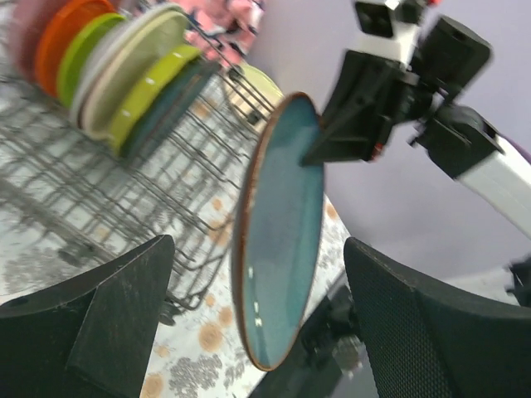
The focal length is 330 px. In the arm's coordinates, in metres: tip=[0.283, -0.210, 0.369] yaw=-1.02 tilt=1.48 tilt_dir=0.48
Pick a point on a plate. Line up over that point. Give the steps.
Plate: at (282, 240)
Going straight down, the gripper lands at: (65, 341)
Error right in the picture ~ 0.098 m
Error up in the picture ~ 0.063 m
Picture right, in the arm's axes = (cos(yaw), sin(yaw)) = (cos(-1.02), sin(-1.02)) = (0.523, -0.852)
Picture up, in the arm's axes = (-sin(yaw), cos(yaw)) = (0.852, 0.523)
Move = error right * picture right + error up * picture up = 0.098 * (0.523, -0.852) + 0.063 * (0.852, 0.523) = (0.105, -0.051) m
Goal = tip + move = (0.283, -0.210) + (0.105, -0.051) = (0.388, -0.261) m
Distance to move = sqrt(0.105**2 + (-0.051)**2) = 0.117 m
Lined up to begin with (within 0.02 m)? 0.117 >= 0.02, so no
